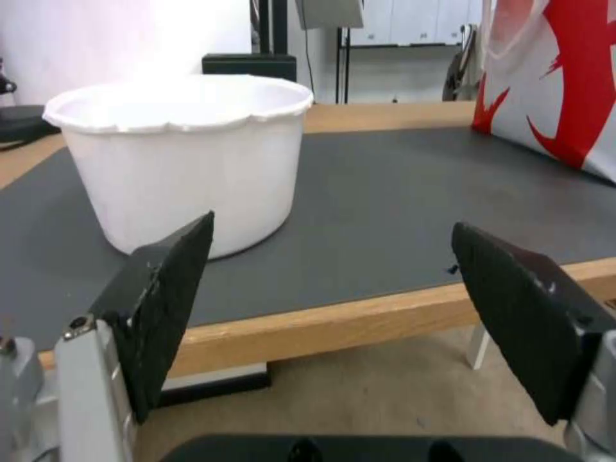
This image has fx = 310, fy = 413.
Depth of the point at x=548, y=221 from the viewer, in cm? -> 32.7
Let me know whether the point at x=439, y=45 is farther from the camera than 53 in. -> yep
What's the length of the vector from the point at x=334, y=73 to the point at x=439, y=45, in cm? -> 102.0
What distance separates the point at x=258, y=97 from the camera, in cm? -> 37.7
